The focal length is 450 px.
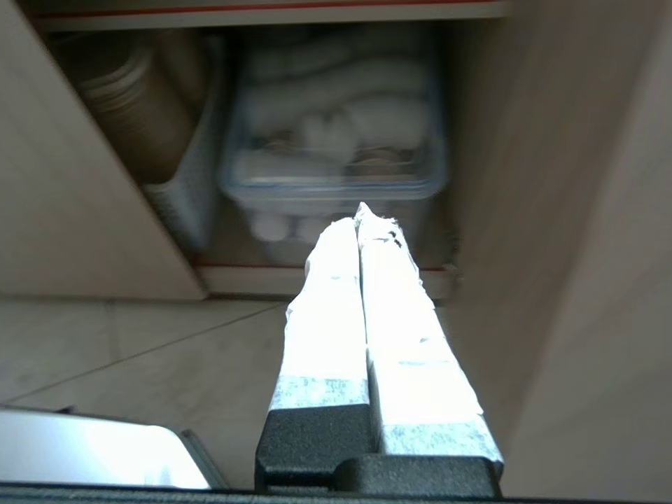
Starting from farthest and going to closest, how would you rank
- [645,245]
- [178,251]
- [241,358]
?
[241,358] → [178,251] → [645,245]

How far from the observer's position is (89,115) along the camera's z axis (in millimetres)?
434

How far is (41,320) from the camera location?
0.850m

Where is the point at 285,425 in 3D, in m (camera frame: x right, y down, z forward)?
(-0.008, 0.029, 0.074)

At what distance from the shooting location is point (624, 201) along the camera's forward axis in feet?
0.822

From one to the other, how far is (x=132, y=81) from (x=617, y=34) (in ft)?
1.739

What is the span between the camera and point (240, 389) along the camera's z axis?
76.5 centimetres

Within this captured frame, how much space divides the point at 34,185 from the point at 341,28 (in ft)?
1.738

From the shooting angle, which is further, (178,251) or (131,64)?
(178,251)

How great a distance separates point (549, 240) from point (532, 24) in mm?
166

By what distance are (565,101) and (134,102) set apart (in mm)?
515

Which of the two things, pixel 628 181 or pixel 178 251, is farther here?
pixel 178 251

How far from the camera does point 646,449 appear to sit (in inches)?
10.05

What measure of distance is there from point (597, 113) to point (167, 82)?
577mm

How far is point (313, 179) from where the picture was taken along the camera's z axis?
0.602m

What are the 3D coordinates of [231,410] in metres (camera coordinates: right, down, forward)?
(-0.176, 0.266, 0.747)

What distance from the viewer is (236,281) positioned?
2.569 feet

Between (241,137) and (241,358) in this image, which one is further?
(241,358)

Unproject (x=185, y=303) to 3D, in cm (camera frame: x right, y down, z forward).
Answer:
(-29.0, 9.9, 85.7)

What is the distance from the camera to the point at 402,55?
2.403 feet

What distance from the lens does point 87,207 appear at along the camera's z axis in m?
0.564

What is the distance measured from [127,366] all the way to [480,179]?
67.3cm

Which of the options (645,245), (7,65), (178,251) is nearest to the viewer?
(645,245)
